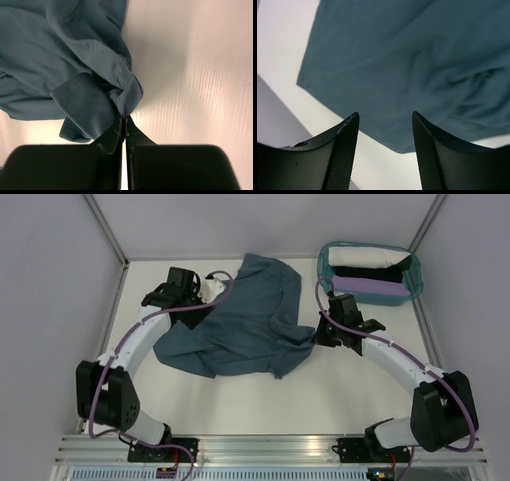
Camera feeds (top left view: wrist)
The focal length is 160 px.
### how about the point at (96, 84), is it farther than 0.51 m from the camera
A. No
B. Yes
A.

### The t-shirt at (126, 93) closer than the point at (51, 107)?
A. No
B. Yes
B.

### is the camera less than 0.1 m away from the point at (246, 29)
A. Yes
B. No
B.

